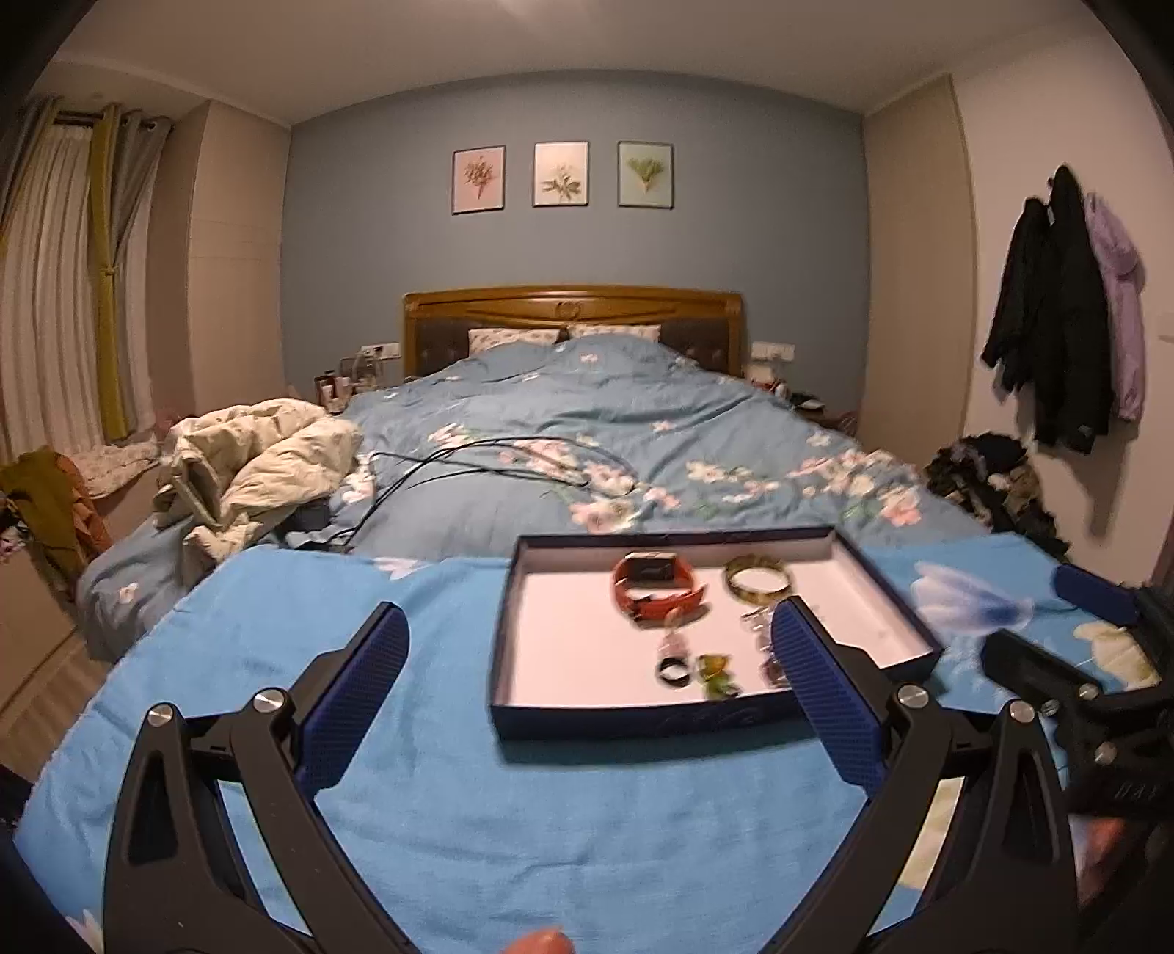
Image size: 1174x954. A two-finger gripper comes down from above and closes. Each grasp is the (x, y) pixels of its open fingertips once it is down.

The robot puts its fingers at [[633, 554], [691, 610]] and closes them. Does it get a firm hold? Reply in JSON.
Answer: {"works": false, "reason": "blocked"}

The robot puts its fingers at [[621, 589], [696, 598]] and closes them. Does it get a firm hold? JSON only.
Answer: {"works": false, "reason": "too_narrow"}

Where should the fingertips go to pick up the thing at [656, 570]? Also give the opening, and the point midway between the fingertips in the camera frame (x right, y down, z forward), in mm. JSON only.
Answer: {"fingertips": [[602, 587], [715, 598]], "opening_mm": 90, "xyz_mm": [54, 93, 344]}

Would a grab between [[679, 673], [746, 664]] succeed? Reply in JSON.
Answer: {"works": true}

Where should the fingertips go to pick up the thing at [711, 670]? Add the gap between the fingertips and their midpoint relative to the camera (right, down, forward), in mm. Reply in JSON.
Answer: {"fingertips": [[685, 669], [740, 668]], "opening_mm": 38, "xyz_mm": [81, 127, 269]}

